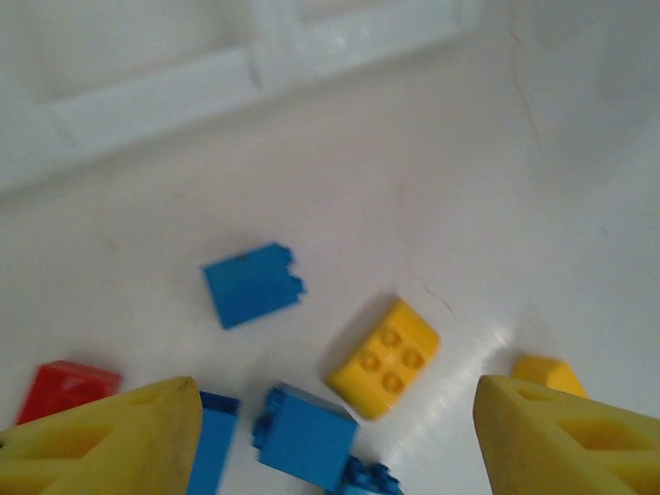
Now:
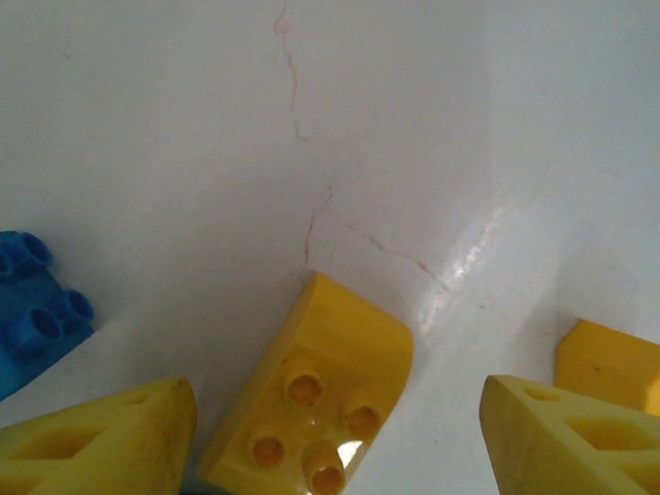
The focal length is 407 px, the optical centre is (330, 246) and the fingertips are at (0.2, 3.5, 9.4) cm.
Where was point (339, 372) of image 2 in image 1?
[408, 336]
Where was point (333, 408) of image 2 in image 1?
[403, 352]
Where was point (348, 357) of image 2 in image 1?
[412, 331]
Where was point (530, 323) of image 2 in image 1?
[500, 352]
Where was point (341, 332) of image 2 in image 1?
[410, 321]
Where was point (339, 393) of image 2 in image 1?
[407, 345]
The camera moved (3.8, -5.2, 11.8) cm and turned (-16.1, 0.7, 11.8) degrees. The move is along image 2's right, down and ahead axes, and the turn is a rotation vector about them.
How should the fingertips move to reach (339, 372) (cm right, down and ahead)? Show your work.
Match in image 1: (408, 336)
Lens distortion: small
Without the rotation = (408, 336) rotated by (16.1, -0.7, -11.8) degrees = (406, 204)
Disparity in y = 204 − 372 = -168 px
Pixels from centre = 204 − 246 = -42 px
Depth = (focal length × move down − pixels from centre × move ahead) ÷ disparity = (407 × (-5.2) − (-42) × 11.8) ÷ (-168) = (-2116.4 − (-495.6)) ÷ (-168) = -1620.8 ÷ (-168) = 9.6 cm
Right of the camera = (x − centre x) × depth ÷ focal length = (339 − 330) × 9.6 ÷ 407 = 0.2 cm
Down from the camera = (y − centre y) × depth ÷ focal length = (372 − 246) × 9.6 ÷ 407 = 3.0 cm
Offset = (right, down, depth) − fingertips = (0.2, 3.0, 9.6) − (0.2, 3.5, 9.4) = (0.0, -0.5, 0.2) cm
Between the fingers? yes
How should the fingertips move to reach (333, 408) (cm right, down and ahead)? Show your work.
Match in image 1: (403, 352)
Lens distortion: small
Without the rotation = (403, 352) rotated by (16.1, -0.7, -11.8) degrees = (404, 220)
Disparity in y = 220 − 408 = -188 px
Pixels from centre = 220 − 246 = -26 px
Depth = (focal length × move down − pixels from centre × move ahead) ÷ disparity = (407 × (-5.2) − (-26) × 11.8) ÷ (-188) = (-2116.4 − (-306.8)) ÷ (-188) = -1809.6 ÷ (-188) = 9.6 cm
Right of the camera = (x − centre x) × depth ÷ focal length = (333 − 330) × 9.6 ÷ 407 = 0.1 cm
Down from the camera = (y − centre y) × depth ÷ focal length = (408 − 246) × 9.6 ÷ 407 = 3.8 cm
Offset = (right, down, depth) − fingertips = (0.1, 3.8, 9.6) − (0.2, 3.5, 9.4) = (-0.1, 0.3, 0.2) cm
Between the fingers? yes
